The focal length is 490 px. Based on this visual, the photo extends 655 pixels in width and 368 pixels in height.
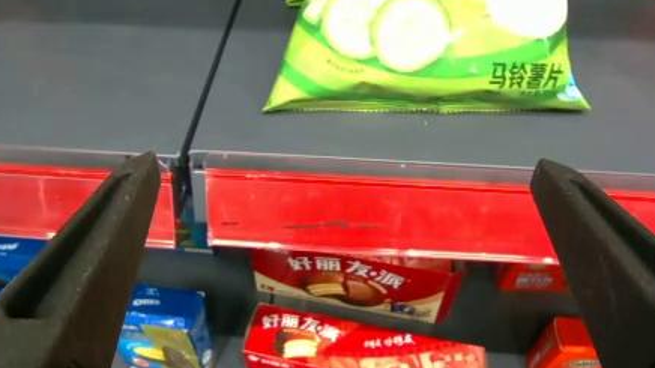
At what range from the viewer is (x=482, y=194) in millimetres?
244

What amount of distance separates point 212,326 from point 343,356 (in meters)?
0.208

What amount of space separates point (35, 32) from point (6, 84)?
0.195 feet

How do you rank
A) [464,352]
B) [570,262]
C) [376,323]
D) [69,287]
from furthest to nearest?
1. [376,323]
2. [464,352]
3. [570,262]
4. [69,287]

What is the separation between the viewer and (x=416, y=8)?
0.794 feet

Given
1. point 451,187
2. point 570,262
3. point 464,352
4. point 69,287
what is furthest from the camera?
point 464,352

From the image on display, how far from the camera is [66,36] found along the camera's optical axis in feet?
1.070

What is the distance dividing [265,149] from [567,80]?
15.9 centimetres

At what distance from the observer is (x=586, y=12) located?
0.351 metres

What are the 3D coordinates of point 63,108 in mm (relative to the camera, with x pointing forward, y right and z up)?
(277, -151, 43)

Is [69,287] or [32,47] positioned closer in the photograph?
[69,287]

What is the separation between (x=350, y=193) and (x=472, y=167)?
0.063 m

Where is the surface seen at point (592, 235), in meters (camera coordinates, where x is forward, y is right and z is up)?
(0.098, 0.052, -0.010)

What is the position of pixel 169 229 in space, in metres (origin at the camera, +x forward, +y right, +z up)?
(0.260, -0.085, -0.024)

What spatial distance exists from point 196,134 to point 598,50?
259mm

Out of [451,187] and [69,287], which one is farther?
[451,187]

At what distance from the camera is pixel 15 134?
0.262 meters

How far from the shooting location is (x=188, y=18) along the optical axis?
1.129ft

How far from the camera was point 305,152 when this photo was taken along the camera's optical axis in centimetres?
25.3

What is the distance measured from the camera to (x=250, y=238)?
25.7 centimetres

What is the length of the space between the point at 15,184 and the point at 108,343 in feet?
0.683

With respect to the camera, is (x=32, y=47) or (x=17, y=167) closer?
(x=17, y=167)

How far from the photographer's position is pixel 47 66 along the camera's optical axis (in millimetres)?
304
